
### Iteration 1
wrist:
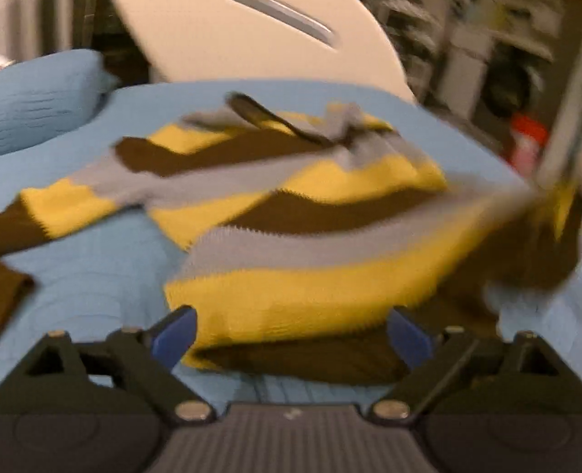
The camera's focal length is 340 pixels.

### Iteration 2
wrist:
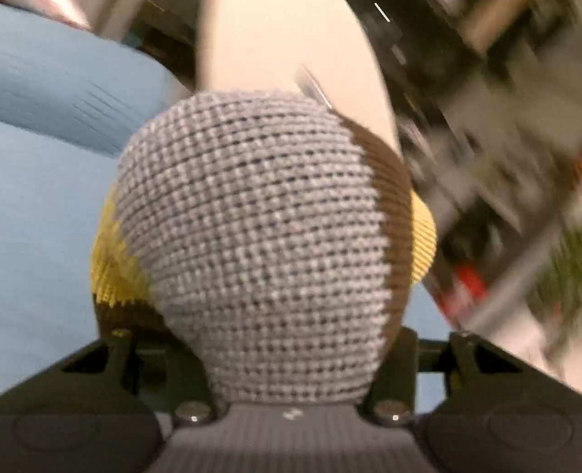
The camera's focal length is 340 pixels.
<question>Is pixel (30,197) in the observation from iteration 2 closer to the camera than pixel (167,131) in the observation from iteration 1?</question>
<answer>yes</answer>
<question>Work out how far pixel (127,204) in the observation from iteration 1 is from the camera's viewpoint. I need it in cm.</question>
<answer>about 33.9 cm</answer>
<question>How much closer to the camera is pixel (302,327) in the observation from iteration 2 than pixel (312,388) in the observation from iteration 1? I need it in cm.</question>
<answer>14.7 cm</answer>
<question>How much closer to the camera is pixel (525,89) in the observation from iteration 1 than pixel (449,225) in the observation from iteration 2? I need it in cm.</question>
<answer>107.2 cm</answer>
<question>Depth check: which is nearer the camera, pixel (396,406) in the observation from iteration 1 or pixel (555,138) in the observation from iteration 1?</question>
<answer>pixel (396,406) in the observation from iteration 1</answer>
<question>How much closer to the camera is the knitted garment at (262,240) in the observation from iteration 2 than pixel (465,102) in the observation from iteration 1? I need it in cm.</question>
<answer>283.2 cm</answer>
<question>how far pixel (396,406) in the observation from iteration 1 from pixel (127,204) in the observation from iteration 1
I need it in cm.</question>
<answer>about 34.6 cm</answer>
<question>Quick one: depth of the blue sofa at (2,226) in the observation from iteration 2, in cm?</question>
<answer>about 25.6 cm</answer>
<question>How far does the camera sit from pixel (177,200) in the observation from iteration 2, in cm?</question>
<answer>about 7.4 cm</answer>
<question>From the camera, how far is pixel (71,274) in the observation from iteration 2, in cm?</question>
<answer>about 28.2 cm</answer>
